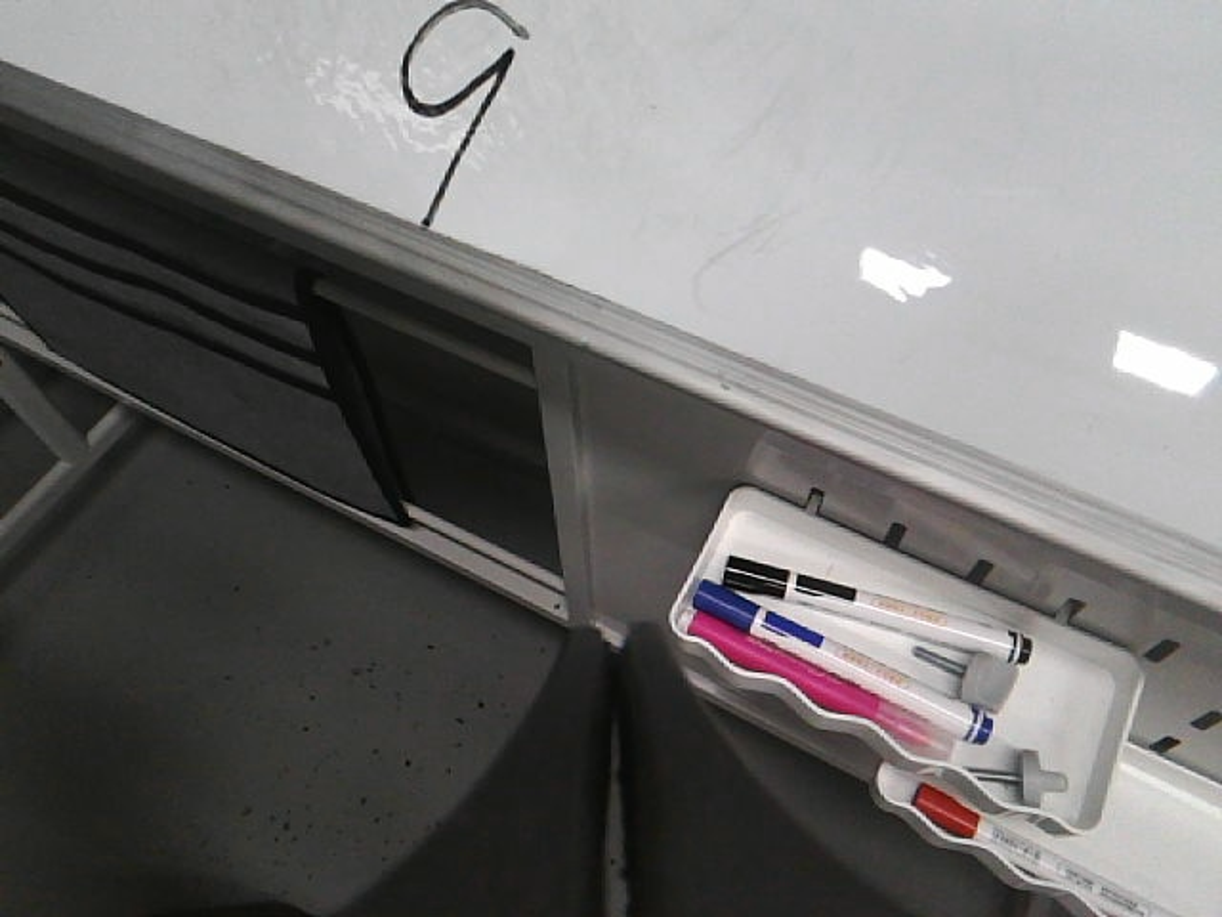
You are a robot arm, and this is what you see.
how wide would u say the small white tray at (1072,705) is
Report lengths in mm.
Answer: 86
Please tell me the depth of the small white tray at (1072,705) as seen from the camera. Report lengths in mm.
Answer: 417
